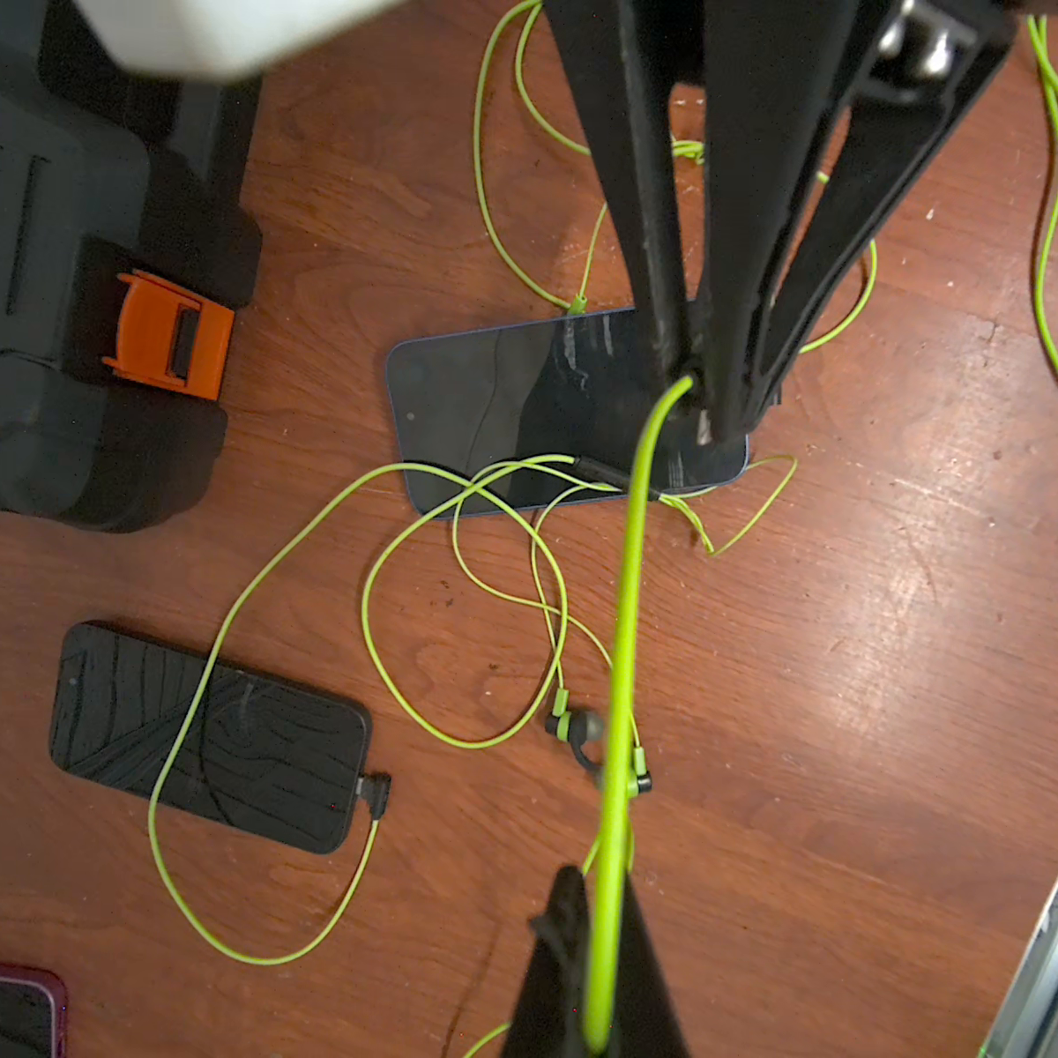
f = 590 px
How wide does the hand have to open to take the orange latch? 4.1 centimeters.
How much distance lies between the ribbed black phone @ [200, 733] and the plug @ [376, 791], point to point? 9.0 centimeters.
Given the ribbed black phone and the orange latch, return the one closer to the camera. The orange latch.
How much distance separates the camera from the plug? 27.9 centimeters.
